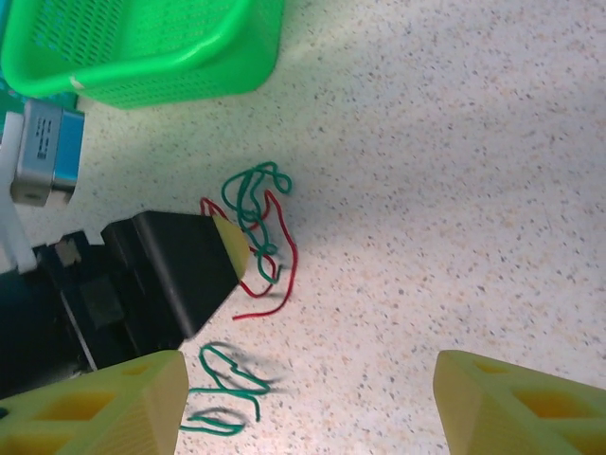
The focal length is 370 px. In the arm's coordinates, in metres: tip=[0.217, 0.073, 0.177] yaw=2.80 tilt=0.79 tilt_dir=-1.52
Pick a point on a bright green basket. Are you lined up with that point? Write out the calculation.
Bright green basket: pixel (170, 71)
Spot straight below the gripper: (402, 344)
Gap right in the image ≈ -0.130 m
Gap up in the image ≈ 0.183 m
Image right, in the arm's axes = (cos(yaw), sin(yaw)) = (cos(2.80), sin(2.80)) = (-0.942, 0.335)
Image up, in the arm's axes = (-sin(yaw), cos(yaw)) = (-0.335, -0.942)
Move = gap right × image right + gap up × image up = -0.130 × (-0.942, 0.335) + 0.183 × (-0.335, -0.942) = (0.061, -0.216) m
Goal = tip + move = (0.217, 0.073) + (0.061, -0.216) = (0.278, -0.143) m
Length of the move = √(0.061² + (-0.216)²) = 0.224 m
Lined up (within 0.02 m)? 0.224 ≥ 0.02, so no
